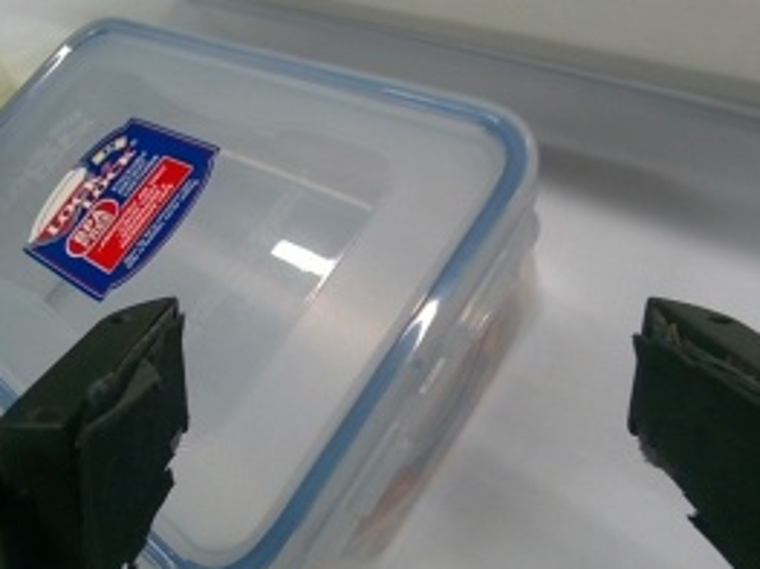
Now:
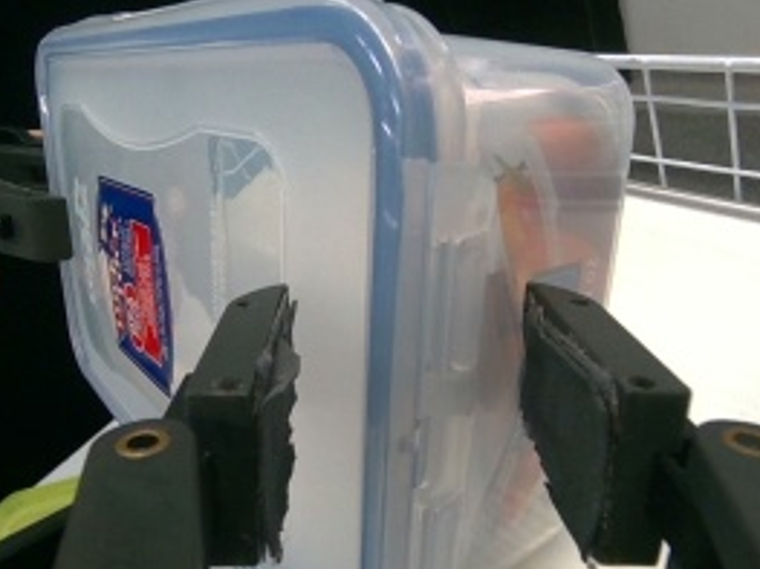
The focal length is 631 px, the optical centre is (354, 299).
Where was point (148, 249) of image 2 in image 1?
moved
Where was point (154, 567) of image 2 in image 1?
on the gripper
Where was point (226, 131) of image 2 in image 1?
moved
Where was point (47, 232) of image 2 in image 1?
moved
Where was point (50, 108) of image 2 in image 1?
moved
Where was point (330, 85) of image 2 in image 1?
moved
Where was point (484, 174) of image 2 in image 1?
moved
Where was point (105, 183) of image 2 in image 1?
moved
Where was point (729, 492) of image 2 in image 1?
on the gripper
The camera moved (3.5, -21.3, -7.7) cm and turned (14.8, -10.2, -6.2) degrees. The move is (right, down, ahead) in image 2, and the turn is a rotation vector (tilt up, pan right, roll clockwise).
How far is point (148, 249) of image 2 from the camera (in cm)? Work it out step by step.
In image 1: it moved, so can't triangulate
Depth ≈ 19.8 cm
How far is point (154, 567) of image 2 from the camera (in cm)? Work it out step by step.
In image 1: it moves with the camera, so can't triangulate
Depth ≈ 5.0 cm
